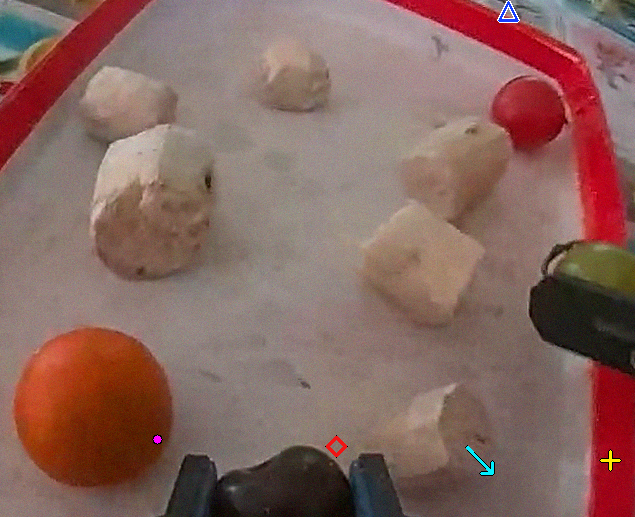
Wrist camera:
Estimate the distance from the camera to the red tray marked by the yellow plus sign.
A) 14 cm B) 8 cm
A
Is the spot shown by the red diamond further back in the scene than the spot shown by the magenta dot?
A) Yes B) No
A
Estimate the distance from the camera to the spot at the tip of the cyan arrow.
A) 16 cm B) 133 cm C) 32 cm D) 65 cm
A
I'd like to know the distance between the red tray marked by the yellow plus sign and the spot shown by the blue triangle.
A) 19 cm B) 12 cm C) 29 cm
C
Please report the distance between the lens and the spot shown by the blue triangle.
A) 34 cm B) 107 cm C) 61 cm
A
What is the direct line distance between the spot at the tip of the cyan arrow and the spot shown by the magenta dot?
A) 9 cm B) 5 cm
A
